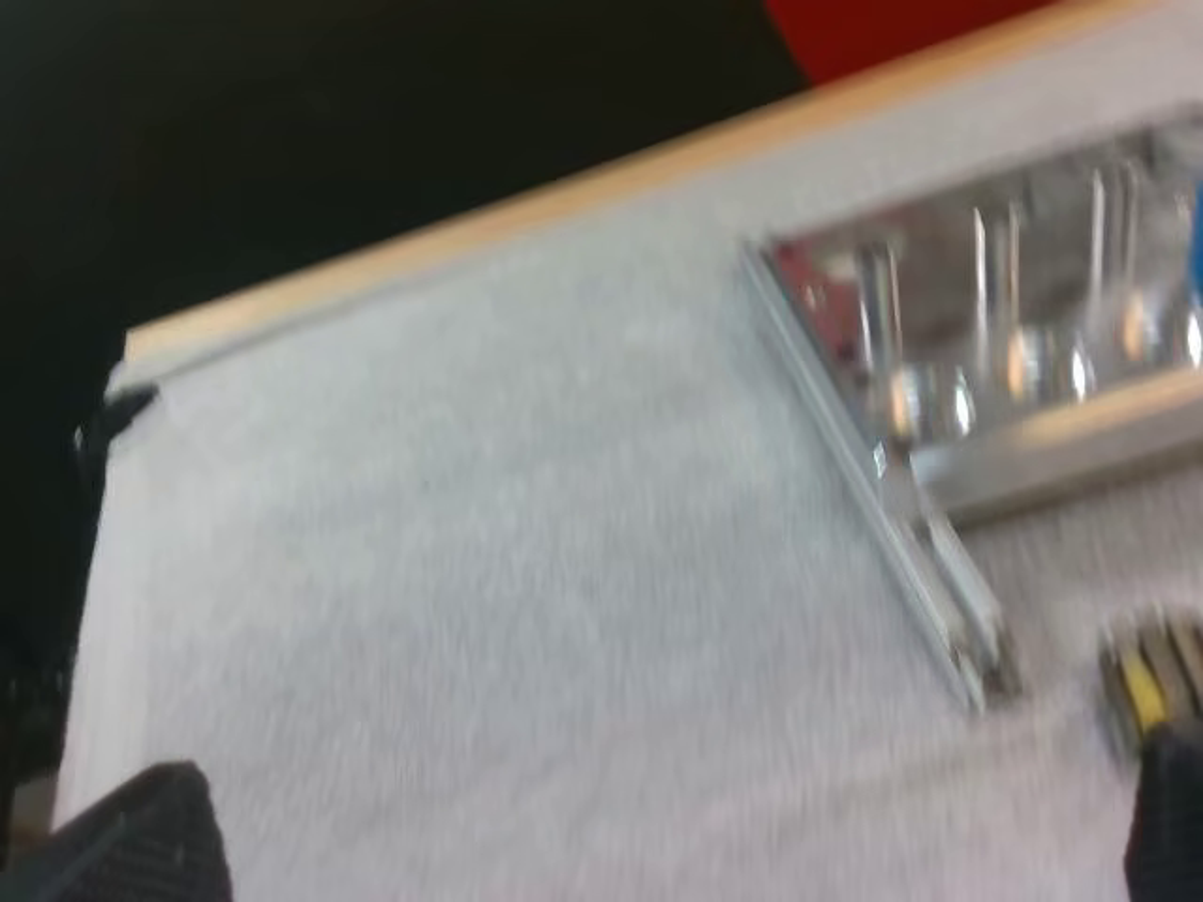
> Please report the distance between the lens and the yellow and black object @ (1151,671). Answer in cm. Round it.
39 centimetres
